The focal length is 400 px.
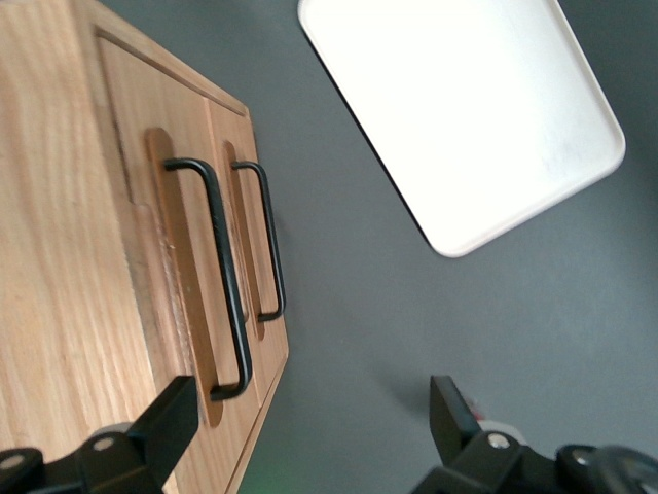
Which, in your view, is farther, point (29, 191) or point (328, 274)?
point (328, 274)

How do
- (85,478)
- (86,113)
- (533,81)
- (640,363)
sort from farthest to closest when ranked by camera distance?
(640,363) > (533,81) > (86,113) > (85,478)

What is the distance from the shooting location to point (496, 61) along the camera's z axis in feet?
1.59

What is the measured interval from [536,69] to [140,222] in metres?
0.49

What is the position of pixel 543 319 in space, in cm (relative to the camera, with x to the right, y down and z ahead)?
(28.8, 9.9, 54.1)

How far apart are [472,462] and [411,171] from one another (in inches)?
17.88

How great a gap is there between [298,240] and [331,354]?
0.563 feet

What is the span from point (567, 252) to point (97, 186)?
0.54 m

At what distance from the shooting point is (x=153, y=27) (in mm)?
499

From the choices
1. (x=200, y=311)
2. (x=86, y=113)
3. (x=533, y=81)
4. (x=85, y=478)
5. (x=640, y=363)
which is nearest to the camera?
(x=85, y=478)

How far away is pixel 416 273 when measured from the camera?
1.771 ft

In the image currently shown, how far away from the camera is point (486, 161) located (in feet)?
1.66

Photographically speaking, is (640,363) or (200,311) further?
(640,363)

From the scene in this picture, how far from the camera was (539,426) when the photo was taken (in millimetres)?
570

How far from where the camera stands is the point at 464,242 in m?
0.53

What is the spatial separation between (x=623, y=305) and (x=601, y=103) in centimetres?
26.7

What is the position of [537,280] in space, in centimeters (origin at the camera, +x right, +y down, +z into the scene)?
(27.4, 4.5, 53.2)

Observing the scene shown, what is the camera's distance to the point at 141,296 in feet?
0.71

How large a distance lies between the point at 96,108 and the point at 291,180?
0.34m

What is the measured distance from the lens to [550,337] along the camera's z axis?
0.55 metres

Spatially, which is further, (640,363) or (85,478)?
(640,363)

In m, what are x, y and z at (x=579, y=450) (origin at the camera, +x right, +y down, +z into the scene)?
(0.057, 0.047, 0.091)

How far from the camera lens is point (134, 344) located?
213 mm
